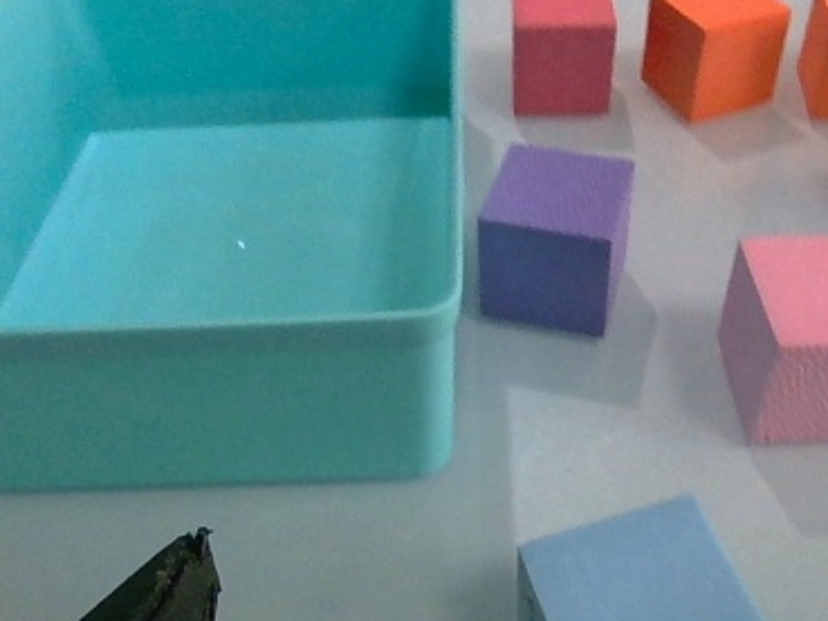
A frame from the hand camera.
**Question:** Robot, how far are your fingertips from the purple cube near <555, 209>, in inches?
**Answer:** 11.2 inches

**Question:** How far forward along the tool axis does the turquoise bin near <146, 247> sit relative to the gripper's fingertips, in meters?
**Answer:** 0.347 meters

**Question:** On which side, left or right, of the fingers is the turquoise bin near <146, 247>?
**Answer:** left

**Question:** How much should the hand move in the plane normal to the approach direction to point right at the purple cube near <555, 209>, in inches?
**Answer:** 1.0 inches right; 2.9 inches down

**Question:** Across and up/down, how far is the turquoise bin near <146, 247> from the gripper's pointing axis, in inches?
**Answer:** 7.0 inches left; 4.9 inches down

